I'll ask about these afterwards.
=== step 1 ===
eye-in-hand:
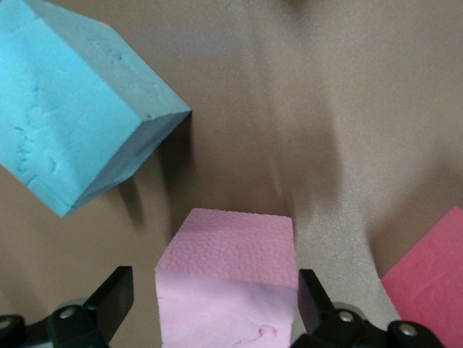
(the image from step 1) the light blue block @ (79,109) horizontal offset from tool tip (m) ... left: 0.045
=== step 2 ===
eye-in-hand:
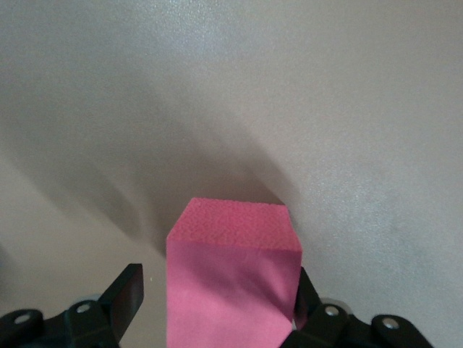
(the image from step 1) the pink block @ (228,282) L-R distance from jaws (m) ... right: 0.008
